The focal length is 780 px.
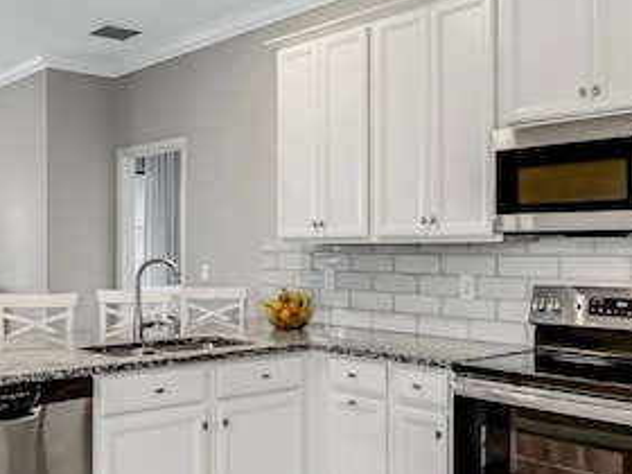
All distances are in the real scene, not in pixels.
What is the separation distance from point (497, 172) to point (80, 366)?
1.80 metres

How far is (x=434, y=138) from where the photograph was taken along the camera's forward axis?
3.42 m

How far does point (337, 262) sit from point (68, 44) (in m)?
2.61

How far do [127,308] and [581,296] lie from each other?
2875 millimetres

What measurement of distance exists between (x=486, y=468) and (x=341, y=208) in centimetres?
140

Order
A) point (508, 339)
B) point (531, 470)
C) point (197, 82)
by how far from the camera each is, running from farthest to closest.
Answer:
point (197, 82) → point (508, 339) → point (531, 470)

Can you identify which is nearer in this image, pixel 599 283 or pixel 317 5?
pixel 599 283

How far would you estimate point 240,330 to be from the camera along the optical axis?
13.2 ft

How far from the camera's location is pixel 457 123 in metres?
3.34

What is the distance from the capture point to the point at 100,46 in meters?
5.43

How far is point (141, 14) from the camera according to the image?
4.74 m

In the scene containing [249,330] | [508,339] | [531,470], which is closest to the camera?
[531,470]

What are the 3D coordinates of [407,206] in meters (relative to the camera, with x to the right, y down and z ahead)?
(0.40, -0.14, 3.54)

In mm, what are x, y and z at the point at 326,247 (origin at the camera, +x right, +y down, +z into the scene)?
(48, 56, 4357)

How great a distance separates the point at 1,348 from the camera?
3.28 metres

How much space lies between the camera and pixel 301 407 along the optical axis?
364 cm

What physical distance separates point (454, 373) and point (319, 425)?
882mm

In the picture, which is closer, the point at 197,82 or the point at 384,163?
the point at 384,163

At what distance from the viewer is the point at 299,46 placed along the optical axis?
3985 mm

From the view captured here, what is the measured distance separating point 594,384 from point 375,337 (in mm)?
1284

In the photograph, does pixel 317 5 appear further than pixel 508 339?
Yes

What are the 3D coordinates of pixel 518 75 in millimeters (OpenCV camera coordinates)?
(786, -636, 3135)

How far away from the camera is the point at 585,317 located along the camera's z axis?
3212 mm
